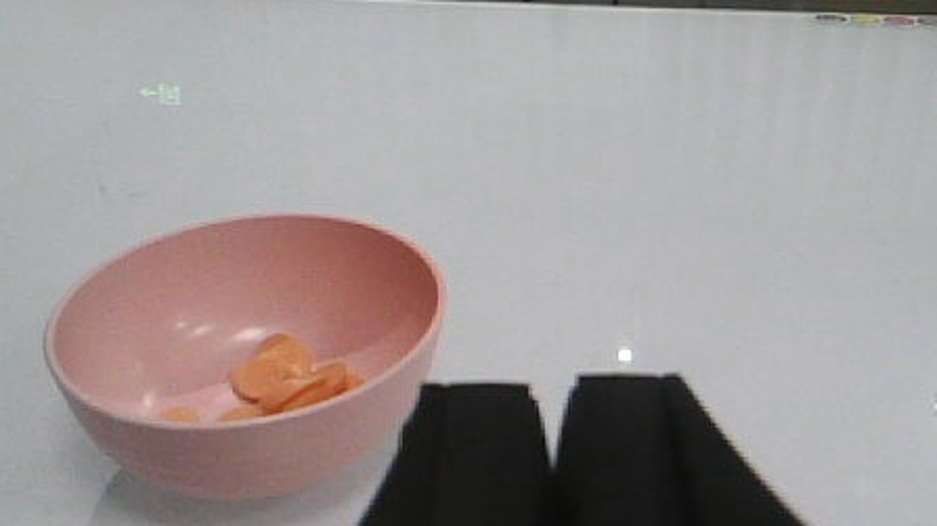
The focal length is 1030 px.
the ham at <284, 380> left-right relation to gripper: left
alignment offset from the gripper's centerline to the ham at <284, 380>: 10.0 cm left / 14.5 cm down
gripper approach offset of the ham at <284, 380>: 25.1 cm
